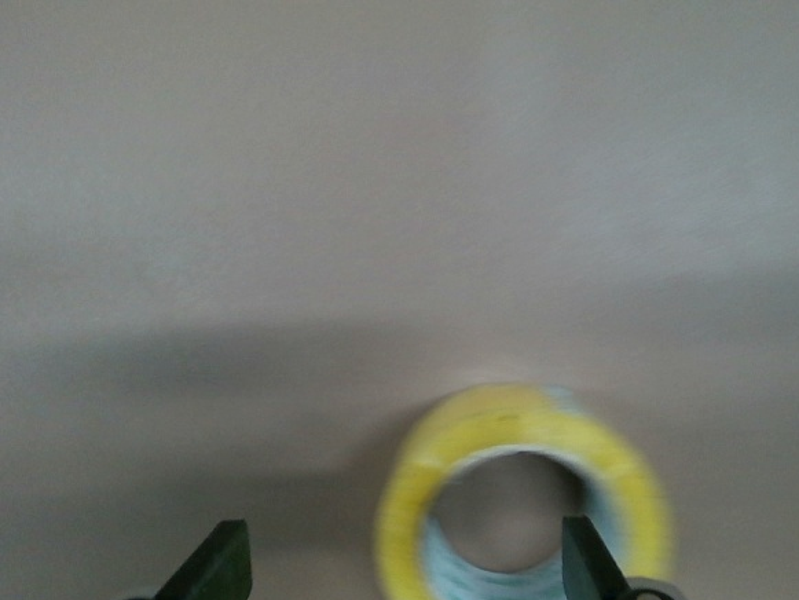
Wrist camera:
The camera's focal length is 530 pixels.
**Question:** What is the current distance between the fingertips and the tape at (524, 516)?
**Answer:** 9.2 centimetres

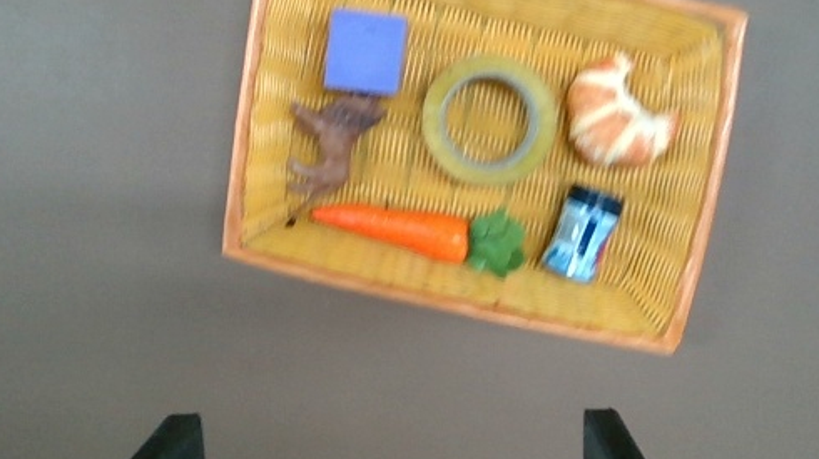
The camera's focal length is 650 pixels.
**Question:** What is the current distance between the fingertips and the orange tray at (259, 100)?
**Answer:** 41.2 centimetres

